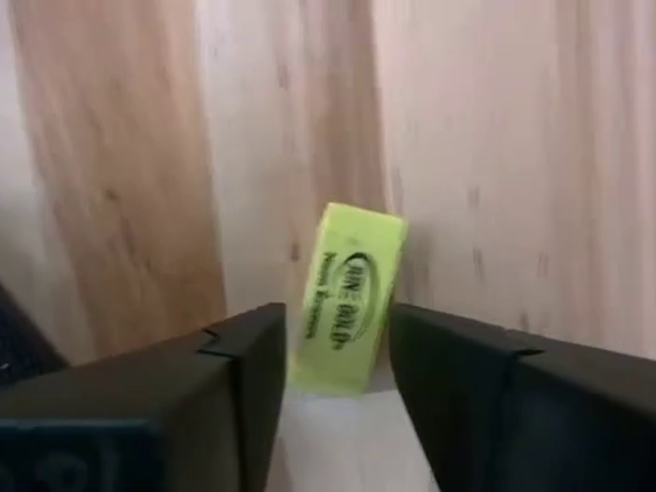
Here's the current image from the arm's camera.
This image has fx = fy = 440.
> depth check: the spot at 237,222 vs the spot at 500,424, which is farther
spot at 237,222
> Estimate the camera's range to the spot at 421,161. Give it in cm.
12.4
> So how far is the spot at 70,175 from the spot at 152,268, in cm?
3.2
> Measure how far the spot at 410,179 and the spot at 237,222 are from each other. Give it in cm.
4.9
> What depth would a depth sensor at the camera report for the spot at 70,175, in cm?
11.0
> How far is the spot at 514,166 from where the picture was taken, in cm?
12.8
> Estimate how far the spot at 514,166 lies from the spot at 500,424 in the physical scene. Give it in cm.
8.3
